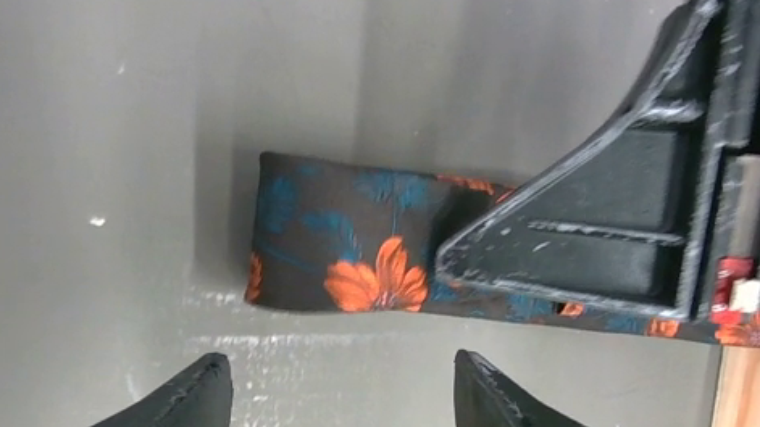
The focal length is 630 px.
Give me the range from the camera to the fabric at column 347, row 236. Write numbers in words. twenty centimetres
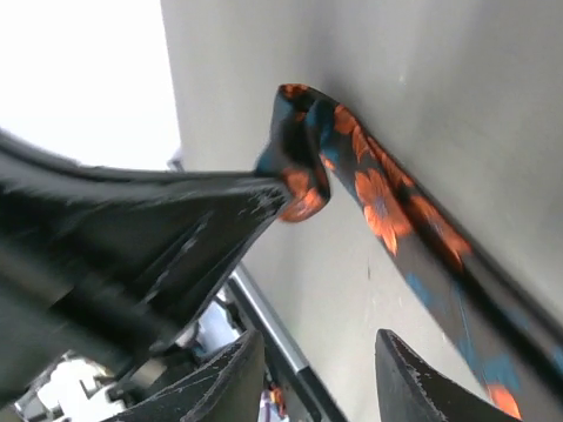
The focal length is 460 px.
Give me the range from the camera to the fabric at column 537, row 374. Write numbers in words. sixteen centimetres
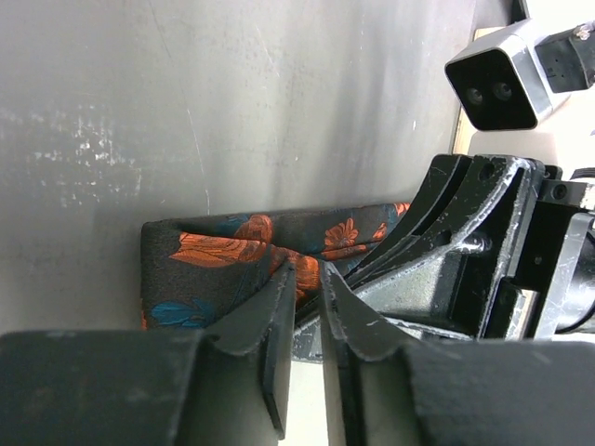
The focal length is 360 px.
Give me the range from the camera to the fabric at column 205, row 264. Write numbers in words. twelve centimetres
